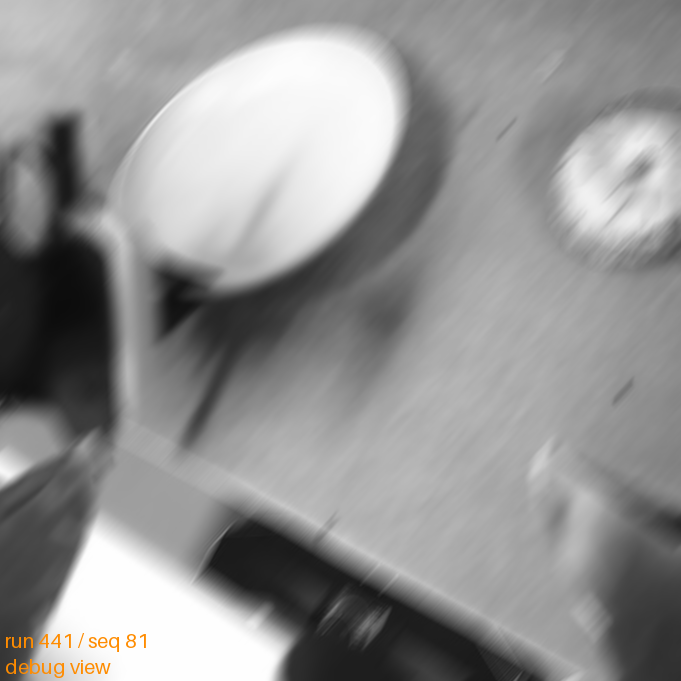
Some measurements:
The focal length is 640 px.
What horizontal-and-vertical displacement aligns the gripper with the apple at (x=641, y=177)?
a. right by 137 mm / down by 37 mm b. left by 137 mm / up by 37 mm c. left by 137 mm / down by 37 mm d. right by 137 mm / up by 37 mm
d.
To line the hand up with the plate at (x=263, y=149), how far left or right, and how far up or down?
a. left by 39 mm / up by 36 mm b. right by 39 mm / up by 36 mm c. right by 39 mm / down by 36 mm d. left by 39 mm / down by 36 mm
a.
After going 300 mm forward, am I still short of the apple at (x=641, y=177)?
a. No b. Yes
a.
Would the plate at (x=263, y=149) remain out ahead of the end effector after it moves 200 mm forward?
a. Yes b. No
a.
